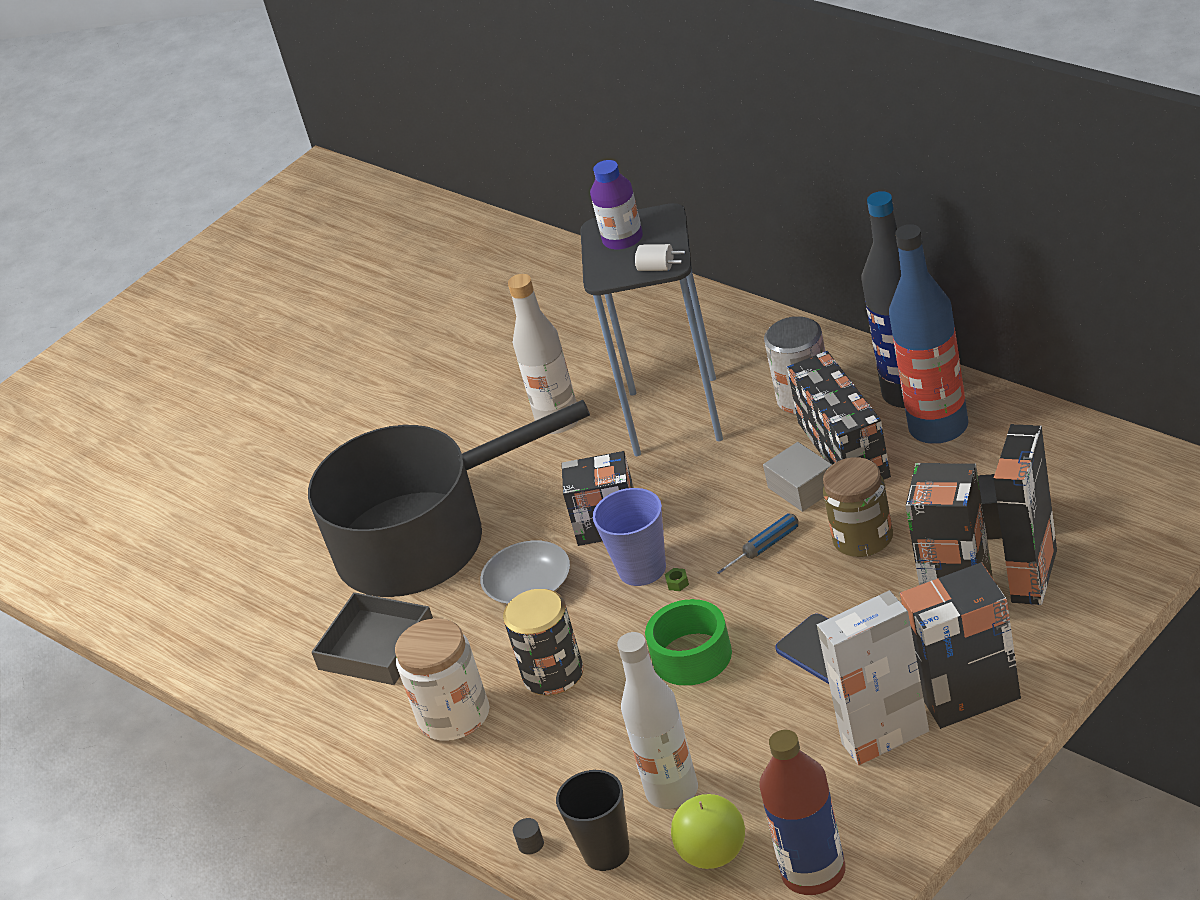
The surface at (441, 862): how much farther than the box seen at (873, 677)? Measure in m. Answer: 1.01 m
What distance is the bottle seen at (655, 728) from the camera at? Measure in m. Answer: 2.75 m
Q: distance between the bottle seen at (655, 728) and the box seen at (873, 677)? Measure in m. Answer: 0.24 m
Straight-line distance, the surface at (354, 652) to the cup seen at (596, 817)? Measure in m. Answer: 0.53 m
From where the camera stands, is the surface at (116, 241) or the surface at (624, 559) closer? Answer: the surface at (624, 559)
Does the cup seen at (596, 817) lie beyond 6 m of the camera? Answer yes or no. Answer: no
